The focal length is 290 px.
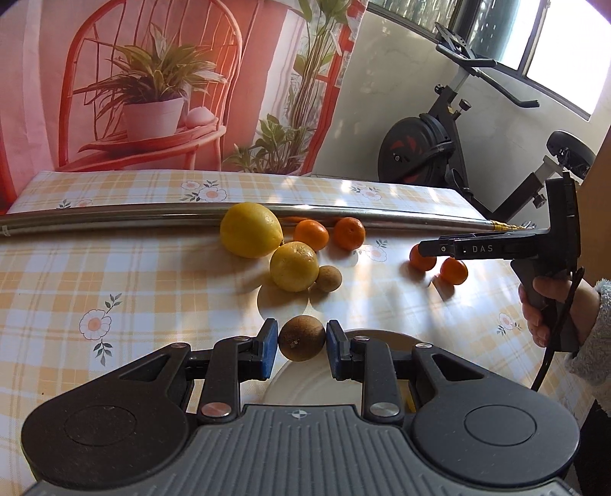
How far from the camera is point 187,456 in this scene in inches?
1.71

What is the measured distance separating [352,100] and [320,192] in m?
1.140

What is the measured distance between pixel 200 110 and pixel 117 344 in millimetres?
558

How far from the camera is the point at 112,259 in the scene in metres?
0.244

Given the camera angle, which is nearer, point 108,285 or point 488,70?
point 108,285

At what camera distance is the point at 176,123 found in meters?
0.528

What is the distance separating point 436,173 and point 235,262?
3.675ft

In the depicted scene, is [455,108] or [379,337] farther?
[455,108]

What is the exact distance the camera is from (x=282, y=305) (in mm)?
261

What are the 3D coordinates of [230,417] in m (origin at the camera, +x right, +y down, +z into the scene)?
(-0.016, 0.037, 0.058)

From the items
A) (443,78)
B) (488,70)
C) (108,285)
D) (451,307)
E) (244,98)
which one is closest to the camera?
(108,285)

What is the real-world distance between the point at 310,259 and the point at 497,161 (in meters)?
1.320

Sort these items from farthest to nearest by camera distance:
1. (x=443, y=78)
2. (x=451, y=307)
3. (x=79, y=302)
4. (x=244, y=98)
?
(x=443, y=78), (x=244, y=98), (x=451, y=307), (x=79, y=302)

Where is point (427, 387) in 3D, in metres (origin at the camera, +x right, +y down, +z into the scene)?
(0.037, 0.038, 0.071)

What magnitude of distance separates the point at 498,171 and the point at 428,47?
2.575 ft

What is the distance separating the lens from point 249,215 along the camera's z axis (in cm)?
26.4

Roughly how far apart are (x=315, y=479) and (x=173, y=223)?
294 mm

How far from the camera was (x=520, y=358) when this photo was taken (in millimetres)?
273

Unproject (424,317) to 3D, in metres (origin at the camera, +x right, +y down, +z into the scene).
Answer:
(0.139, 0.066, 0.294)

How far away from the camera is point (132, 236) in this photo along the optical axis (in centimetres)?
27.2

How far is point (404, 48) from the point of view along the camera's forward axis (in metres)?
1.125

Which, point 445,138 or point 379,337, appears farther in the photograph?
point 445,138

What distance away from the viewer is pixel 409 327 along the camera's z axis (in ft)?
0.910
